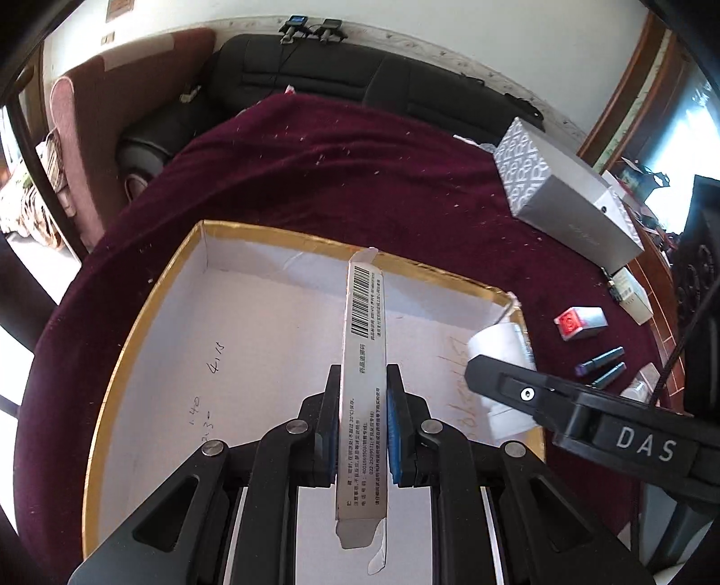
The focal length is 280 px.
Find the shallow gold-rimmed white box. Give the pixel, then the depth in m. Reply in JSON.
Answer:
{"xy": [134, 333], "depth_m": 0.099}

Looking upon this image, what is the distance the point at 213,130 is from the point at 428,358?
1.210ft

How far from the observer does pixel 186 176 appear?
21.0 centimetres

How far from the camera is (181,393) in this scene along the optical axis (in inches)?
4.90

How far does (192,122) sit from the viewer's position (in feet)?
2.64

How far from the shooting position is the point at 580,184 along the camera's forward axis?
0.39 meters

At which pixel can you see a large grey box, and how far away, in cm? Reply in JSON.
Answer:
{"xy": [567, 198], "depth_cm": 27.8}

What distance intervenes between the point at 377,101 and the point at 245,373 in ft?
4.20

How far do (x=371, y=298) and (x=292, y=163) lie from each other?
0.20 meters

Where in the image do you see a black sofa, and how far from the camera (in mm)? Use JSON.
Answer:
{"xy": [360, 81], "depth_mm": 939}

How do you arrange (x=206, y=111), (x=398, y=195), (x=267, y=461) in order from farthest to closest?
1. (x=206, y=111)
2. (x=398, y=195)
3. (x=267, y=461)

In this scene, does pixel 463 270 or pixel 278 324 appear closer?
pixel 278 324

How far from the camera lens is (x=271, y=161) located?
24.8cm

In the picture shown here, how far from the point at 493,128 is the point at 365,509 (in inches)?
60.16

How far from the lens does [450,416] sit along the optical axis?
6.26 inches

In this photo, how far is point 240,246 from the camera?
161 mm

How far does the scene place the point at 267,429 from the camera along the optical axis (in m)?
0.13

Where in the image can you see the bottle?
[495, 346]

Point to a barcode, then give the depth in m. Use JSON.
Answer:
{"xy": [361, 302], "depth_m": 0.114}

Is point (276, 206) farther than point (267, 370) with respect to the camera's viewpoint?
Yes

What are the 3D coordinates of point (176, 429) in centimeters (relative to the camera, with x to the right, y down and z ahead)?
(-9.9, 6.7, 11.3)

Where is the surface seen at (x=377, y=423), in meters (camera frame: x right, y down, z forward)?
(0.005, 0.040, 0.088)
